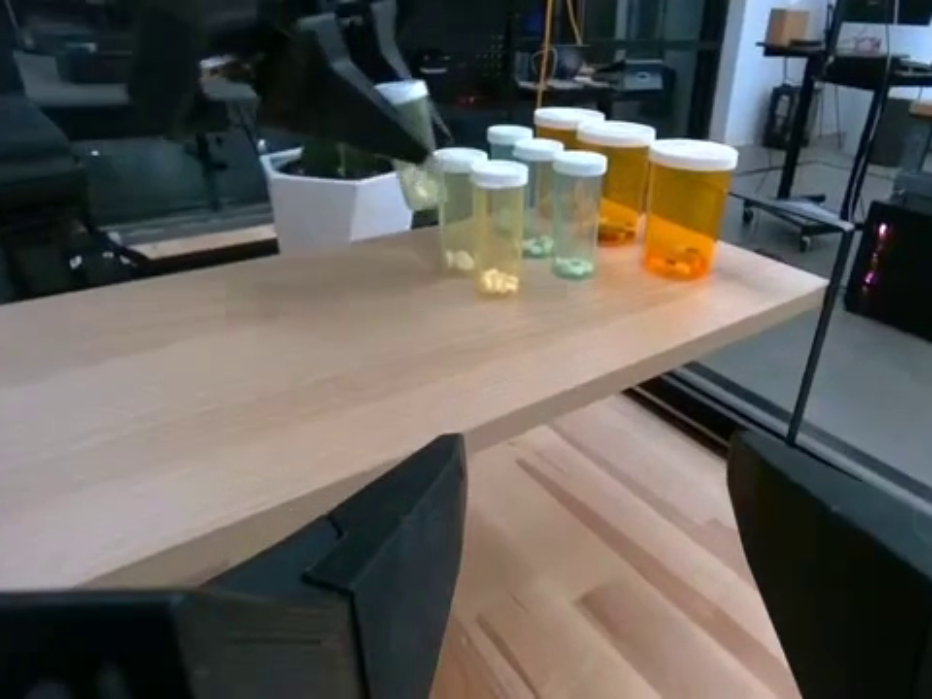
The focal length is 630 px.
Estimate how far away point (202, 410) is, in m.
0.214
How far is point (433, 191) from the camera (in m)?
0.321
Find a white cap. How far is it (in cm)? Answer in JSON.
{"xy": [684, 154], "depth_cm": 31.3}
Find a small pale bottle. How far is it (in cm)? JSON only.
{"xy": [499, 175], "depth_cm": 27.6}
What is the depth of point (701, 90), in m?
4.568
